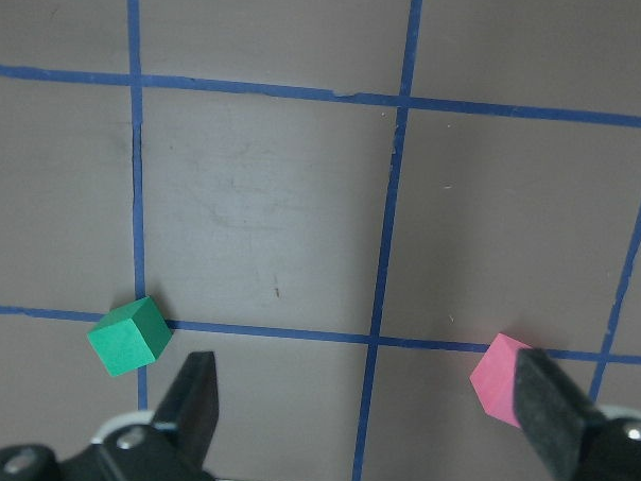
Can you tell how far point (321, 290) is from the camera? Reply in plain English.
The camera is separated from point (321, 290) by 48.9 cm.
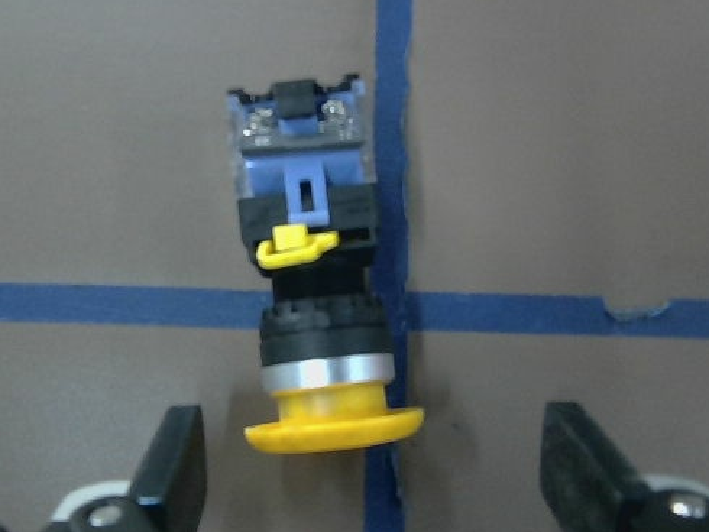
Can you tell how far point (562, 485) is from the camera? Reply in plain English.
The camera is separated from point (562, 485) by 13.6 cm.
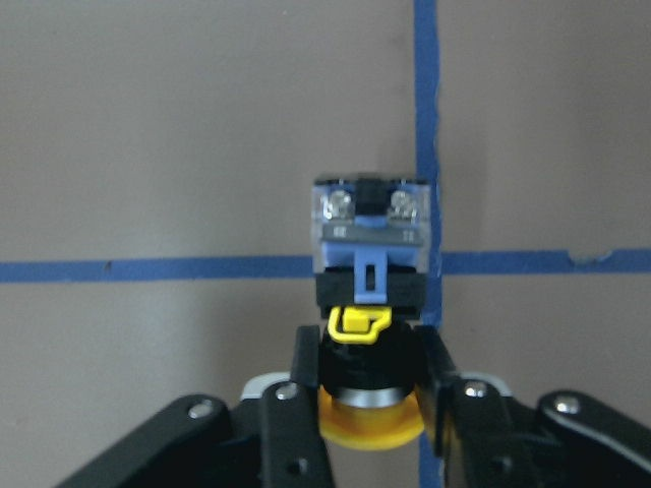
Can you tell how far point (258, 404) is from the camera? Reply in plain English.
The camera is separated from point (258, 404) by 11.2 cm.
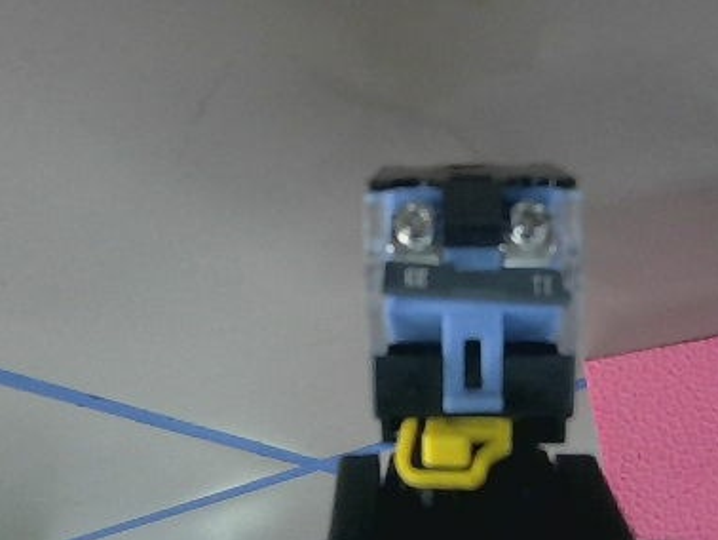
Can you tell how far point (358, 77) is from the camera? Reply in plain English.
The camera is separated from point (358, 77) by 15.0 cm.
